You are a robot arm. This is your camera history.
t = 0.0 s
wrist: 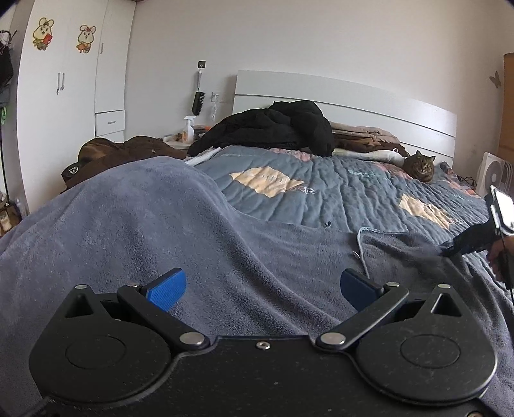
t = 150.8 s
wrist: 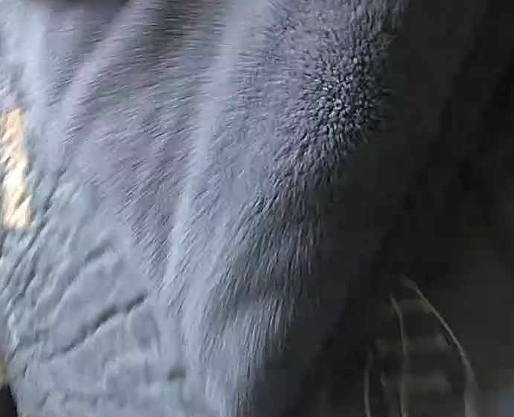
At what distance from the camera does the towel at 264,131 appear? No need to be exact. 133 mm.
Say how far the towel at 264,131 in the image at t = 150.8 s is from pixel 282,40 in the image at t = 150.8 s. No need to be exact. 23 mm.
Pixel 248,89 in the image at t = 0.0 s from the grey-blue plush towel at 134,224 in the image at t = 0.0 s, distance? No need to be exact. 1506 mm.
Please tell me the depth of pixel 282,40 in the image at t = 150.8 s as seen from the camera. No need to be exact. 127 mm.
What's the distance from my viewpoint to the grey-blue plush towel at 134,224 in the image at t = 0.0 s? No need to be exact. 274 mm.
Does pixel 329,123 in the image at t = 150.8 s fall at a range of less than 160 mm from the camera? Yes.
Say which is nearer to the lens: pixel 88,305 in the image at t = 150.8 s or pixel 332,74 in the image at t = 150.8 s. Pixel 332,74 in the image at t = 150.8 s.
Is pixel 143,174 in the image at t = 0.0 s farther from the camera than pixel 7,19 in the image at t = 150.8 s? No.
